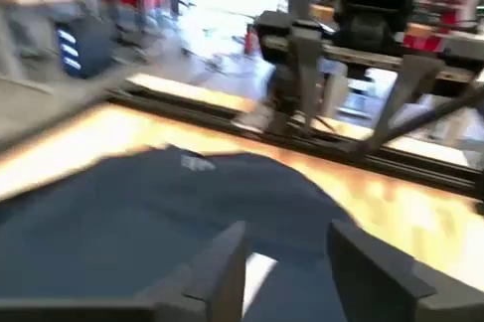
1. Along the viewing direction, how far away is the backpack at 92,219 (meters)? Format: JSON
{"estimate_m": 0.263}
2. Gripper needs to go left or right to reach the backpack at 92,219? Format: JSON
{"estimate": "left"}
